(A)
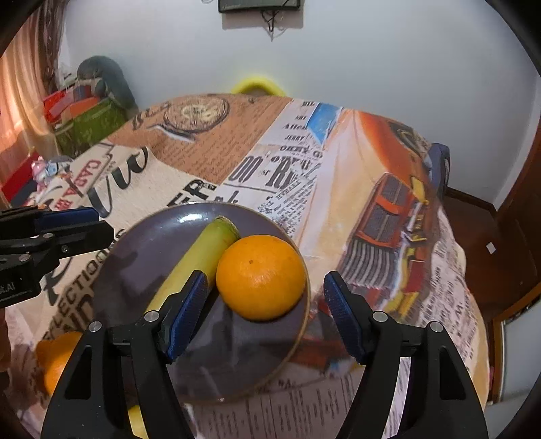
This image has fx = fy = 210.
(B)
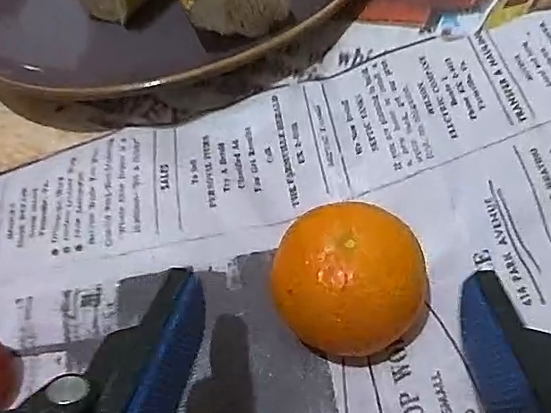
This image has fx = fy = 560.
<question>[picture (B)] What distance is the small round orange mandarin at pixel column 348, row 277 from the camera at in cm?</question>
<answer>Somewhere near 11.8 cm.</answer>
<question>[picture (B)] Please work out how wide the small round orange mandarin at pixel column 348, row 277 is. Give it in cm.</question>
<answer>Somewhere near 3.6 cm.</answer>
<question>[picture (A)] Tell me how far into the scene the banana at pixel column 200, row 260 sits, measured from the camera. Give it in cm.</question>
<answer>That's 15.2 cm.</answer>
